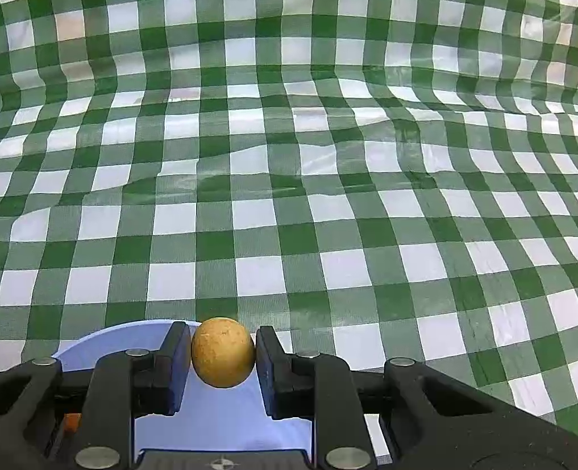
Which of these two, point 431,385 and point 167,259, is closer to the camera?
point 431,385

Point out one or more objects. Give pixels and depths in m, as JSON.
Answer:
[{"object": "small yellow-brown round fruit", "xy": [223, 352], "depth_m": 0.122}]

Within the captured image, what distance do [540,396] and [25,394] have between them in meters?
0.304

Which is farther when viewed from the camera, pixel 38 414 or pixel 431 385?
pixel 431 385

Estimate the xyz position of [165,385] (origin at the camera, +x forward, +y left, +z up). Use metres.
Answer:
(0.089, 0.027, -0.034)

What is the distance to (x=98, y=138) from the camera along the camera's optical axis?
0.375 metres

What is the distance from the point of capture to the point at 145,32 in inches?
15.48

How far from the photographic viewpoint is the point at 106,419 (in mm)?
65

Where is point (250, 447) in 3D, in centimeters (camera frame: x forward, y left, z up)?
(20.9, 1.8, -11.4)

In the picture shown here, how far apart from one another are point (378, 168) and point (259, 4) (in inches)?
8.29

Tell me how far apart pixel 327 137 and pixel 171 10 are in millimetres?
209

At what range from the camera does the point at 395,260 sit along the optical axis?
0.309 m

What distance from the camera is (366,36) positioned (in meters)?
0.437

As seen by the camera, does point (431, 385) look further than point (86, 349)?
No

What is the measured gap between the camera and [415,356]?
0.880ft

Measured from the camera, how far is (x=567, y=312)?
28.7 centimetres

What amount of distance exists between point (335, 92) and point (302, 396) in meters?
0.396

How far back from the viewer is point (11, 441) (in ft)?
0.162
